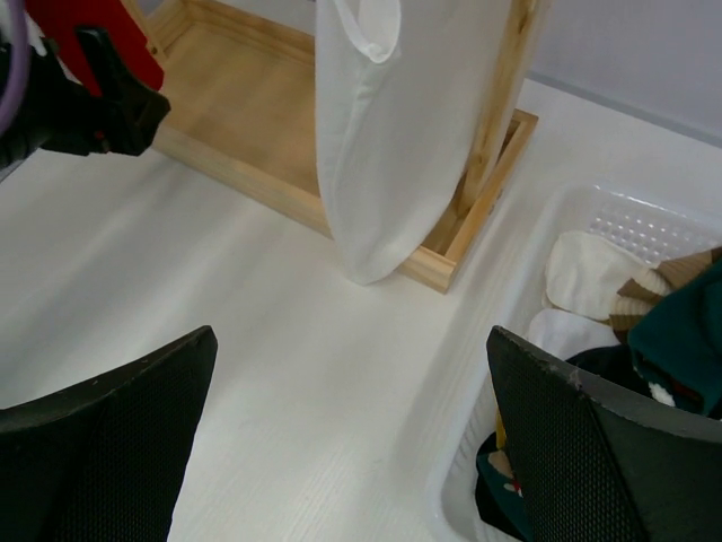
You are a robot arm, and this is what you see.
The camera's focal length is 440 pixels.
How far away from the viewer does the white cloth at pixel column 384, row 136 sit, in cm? Approximately 31.6 centimeters.
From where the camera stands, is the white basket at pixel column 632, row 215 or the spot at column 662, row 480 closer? The spot at column 662, row 480.
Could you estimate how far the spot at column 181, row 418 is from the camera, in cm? Approximately 12.0 centimeters.
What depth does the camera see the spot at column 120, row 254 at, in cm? Approximately 53.4 centimeters.
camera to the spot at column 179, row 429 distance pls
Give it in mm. Approximately 119 millimeters.
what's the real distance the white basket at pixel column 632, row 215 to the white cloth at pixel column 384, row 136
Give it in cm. Approximately 26.1 centimeters.
